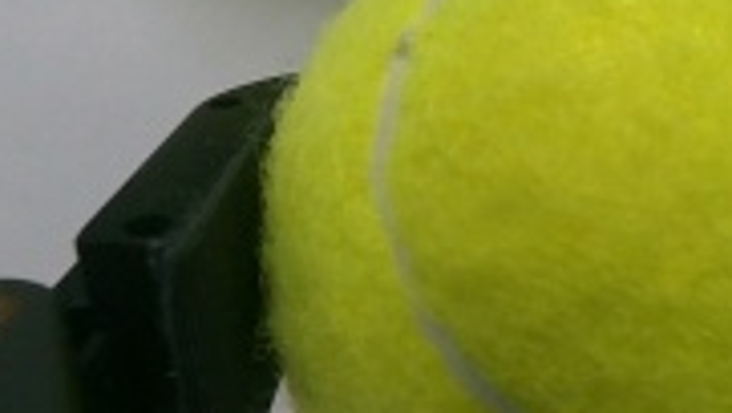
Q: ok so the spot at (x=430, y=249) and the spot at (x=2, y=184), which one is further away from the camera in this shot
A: spot at (x=2, y=184)
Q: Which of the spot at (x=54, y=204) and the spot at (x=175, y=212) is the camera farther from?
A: spot at (x=54, y=204)
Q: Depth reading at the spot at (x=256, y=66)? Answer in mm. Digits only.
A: 190
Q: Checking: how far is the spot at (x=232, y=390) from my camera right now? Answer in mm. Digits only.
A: 86
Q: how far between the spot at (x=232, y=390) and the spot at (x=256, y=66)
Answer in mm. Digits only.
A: 114
